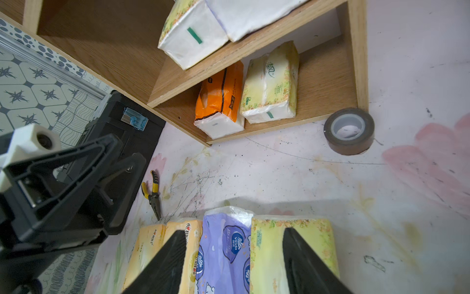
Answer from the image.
- Taking the point where the gripper's fingers meet when closed as the origin, give the x, y, z location of the brown tape roll in millimetres along the camera axes, x right, y down, z forward.
= (150, -50, 115)
